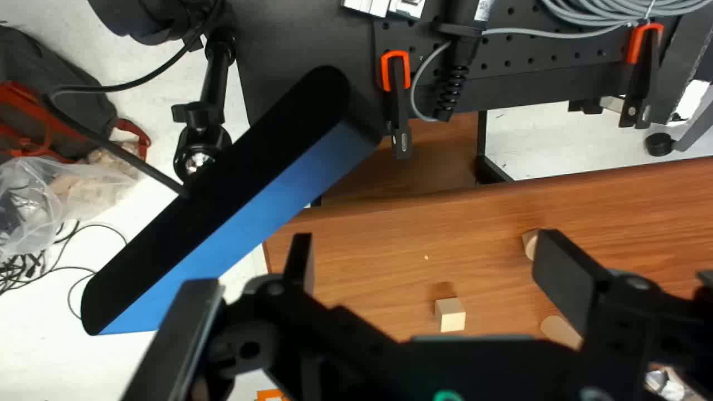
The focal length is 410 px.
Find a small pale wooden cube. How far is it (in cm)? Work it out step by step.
Position in the image: (449, 307)
Edges: (435, 316), (465, 313)
Span in pixels = sqrt((465 - 435)^2 + (316 - 313)^2) = 30 px
True span: about 3.8 cm
Distance = focal length * true span / span in pixels = 410 * 3.8 / 30 = 51.9 cm
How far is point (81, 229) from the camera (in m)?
1.261
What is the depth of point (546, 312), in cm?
57.4
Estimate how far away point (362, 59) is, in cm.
42.2
